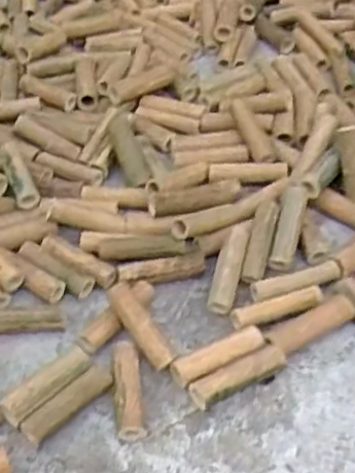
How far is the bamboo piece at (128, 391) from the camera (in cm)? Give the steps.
Endpoints: (122, 340), (133, 441)
Real size ≈ 18.7 cm
Apparent size = √((133 − 122)² + (441 − 340)²) = 102 px
Focal length ≈ 660 px
Distance from the camera = focal length × real size / apparent size = 660 × 18.7 / 102 = 121.0 cm
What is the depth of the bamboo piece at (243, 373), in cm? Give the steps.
Endpoints: (191, 399), (284, 351)
Real size ≈ 19.3 cm
Apparent size = √((284 − 191)² + (399 − 351)²) = 105 px
Distance from the camera = focal length × real size / apparent size = 660 × 19.3 / 105 = 121.3 cm
